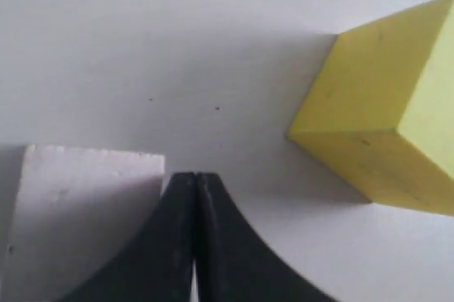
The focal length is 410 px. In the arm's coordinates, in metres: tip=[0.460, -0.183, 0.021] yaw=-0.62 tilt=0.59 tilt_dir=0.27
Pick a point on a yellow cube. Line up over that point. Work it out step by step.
Yellow cube: pixel (379, 115)
Spot straight below the gripper: (154, 185)
Error right in the picture ~ 0.062 m
Error up in the picture ~ 0.026 m
Picture right, in the arm's axes = (cos(yaw), sin(yaw)) = (cos(-0.62), sin(-0.62)) = (0.814, -0.581)
Picture up, in the arm's axes = (-sin(yaw), cos(yaw)) = (0.581, 0.814)
Move = error right * picture right + error up * picture up = 0.062 * (0.814, -0.581) + 0.026 * (0.581, 0.814) = (0.066, -0.015) m
New position = tip + move = (0.460, -0.183) + (0.066, -0.015) = (0.526, -0.198) m
Length of the move = sqrt(0.066**2 + (-0.015)**2) = 0.068 m
Already lined up (within 0.02 m)? 0.068 >= 0.02, so no
